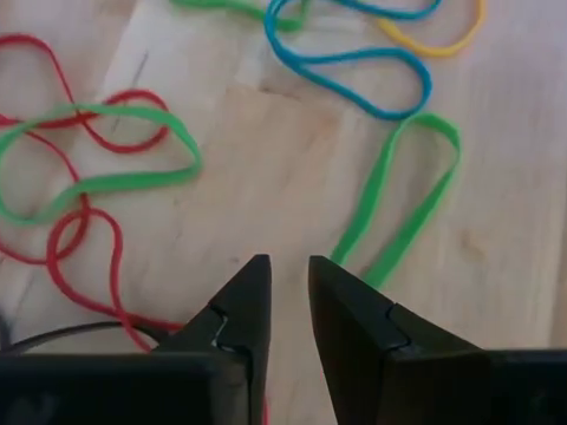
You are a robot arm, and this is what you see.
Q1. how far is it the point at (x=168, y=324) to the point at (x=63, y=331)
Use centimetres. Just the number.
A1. 3.2

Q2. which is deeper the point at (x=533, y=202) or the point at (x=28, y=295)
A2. point at (x=533, y=202)

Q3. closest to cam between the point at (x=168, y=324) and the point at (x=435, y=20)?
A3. point at (x=168, y=324)

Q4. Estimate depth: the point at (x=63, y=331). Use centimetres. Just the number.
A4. 11.6

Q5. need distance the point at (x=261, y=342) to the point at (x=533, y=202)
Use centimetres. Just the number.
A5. 12.7

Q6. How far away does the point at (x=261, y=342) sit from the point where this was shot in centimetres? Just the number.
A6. 6.5

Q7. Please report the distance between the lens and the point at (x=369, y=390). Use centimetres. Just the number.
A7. 7.1

